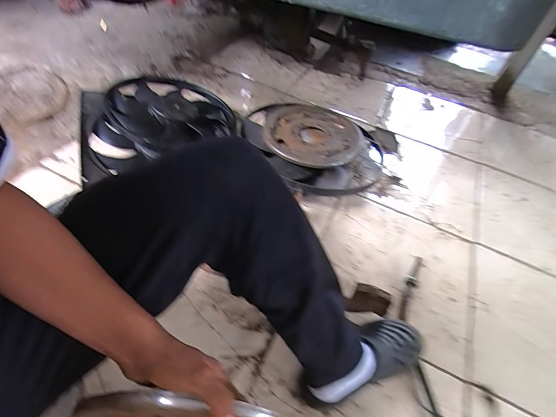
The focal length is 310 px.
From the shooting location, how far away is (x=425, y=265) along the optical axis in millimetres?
783

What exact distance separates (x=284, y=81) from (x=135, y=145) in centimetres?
73.6

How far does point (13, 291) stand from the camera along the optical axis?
29.7 cm

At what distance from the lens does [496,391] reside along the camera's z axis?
61.3 cm

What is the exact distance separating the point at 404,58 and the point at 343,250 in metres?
1.019

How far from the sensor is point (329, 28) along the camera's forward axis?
64.6cm

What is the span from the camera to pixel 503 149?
43.08 inches

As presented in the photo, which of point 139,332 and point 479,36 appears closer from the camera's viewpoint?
point 139,332

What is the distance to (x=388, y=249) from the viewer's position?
2.665 ft

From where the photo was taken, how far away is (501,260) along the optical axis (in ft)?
2.658

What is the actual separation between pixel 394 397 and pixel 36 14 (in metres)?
1.791

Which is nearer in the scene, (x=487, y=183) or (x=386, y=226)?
(x=386, y=226)

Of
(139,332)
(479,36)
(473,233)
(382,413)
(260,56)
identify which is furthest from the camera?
(260,56)

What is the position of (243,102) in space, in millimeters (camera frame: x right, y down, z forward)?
(-127, -395, 1135)

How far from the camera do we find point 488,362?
2.133 feet

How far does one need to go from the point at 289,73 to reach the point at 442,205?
0.822 m

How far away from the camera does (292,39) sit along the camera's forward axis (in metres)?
0.729

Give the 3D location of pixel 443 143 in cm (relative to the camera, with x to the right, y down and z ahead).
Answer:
(61.9, -24.4, 113.8)

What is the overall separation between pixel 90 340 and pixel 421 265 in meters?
0.728

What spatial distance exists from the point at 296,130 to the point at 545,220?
2.491 ft

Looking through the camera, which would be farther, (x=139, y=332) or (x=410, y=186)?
(x=410, y=186)

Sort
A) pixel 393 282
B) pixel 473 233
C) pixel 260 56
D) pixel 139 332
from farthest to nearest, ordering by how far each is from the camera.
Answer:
pixel 260 56
pixel 473 233
pixel 393 282
pixel 139 332

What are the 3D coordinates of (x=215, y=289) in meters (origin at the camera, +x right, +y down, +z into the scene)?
(-0.142, 0.185, 0.698)
